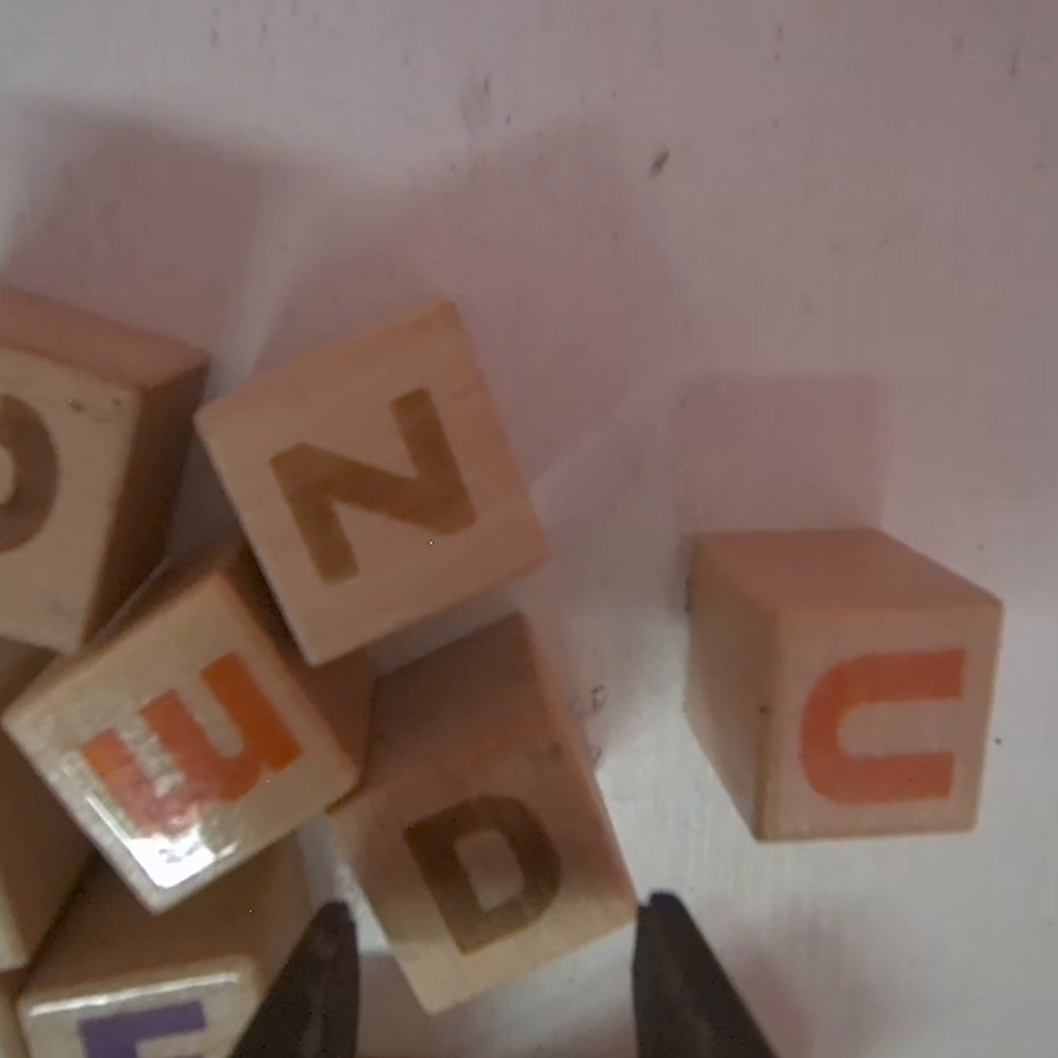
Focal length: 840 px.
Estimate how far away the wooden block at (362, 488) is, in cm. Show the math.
True size ~ 3.0 cm
Edge pixels: (247, 537), (502, 431)
Size in pixels = sqrt((502 - 247)**2 + (537 - 431)**2) = 276 px
Distance from the camera = focal length * true size / size in pixels = 840 * 3.0 / 276 = 9.1 cm
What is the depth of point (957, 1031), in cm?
15.0
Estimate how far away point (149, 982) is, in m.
0.102
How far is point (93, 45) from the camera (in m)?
0.106
